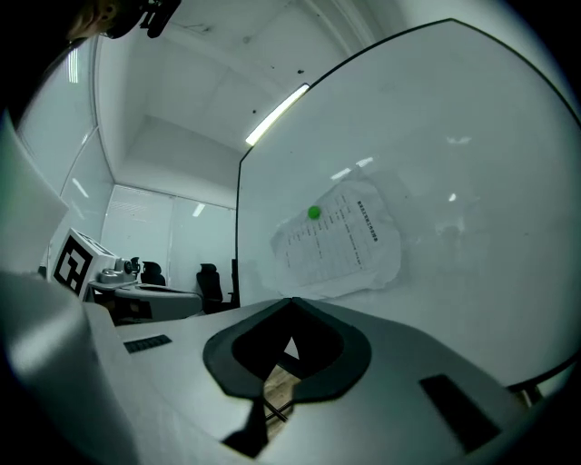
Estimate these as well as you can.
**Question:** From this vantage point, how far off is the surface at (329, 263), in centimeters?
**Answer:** I'd say 27.3 cm.

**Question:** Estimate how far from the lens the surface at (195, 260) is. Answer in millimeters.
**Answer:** 2120 mm from the camera.

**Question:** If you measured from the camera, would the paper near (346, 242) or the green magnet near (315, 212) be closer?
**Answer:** Going with the paper.

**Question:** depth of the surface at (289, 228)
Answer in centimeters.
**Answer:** Estimated at 37.6 cm.

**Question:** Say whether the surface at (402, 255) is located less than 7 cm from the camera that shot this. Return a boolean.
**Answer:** false

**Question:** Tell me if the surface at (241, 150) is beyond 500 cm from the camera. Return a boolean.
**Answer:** false

